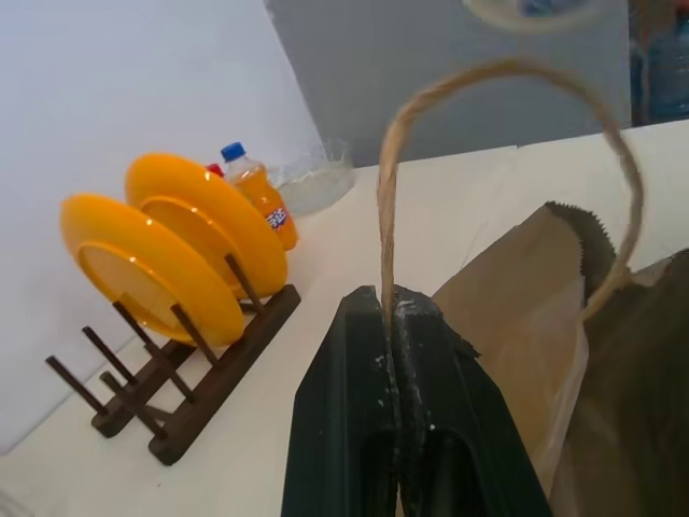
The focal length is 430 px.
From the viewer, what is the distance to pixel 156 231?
1.021 feet

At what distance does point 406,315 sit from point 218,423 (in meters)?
0.330

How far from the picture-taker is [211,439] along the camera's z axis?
0.344 meters

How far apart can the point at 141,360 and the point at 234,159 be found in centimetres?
25.4

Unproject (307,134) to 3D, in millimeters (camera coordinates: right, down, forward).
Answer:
(-70, -237, 797)

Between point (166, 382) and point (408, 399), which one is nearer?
point (408, 399)

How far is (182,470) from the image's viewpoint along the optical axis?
0.329 m

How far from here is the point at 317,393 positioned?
6.5 centimetres

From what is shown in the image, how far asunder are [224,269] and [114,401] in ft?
0.540

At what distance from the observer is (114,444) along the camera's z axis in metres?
0.383

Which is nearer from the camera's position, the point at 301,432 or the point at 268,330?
the point at 301,432

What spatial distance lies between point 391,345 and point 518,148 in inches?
21.76

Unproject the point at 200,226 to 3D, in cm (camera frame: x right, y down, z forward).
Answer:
(-12.6, -3.0, 37.4)

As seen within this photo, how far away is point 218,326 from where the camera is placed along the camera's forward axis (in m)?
0.371

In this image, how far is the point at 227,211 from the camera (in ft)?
1.202

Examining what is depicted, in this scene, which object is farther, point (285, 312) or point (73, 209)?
point (285, 312)

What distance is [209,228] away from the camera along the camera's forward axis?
373 mm

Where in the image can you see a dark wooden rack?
(183, 377)
